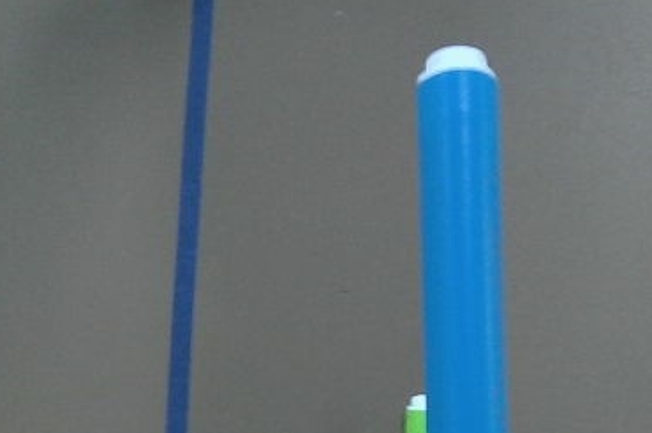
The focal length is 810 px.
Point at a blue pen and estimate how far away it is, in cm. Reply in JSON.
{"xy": [460, 138], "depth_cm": 14.5}
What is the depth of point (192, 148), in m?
0.376
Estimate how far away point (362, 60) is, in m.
0.368
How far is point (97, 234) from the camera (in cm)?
37.9
